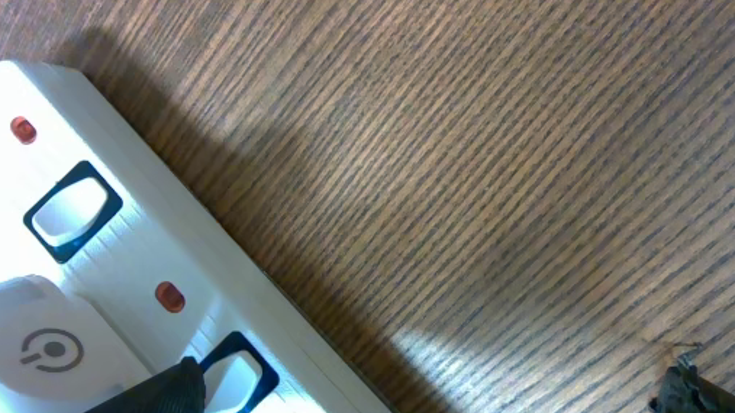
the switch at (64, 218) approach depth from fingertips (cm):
2.6
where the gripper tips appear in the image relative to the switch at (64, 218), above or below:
below
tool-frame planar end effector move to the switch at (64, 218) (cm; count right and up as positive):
-8.5, 2.6
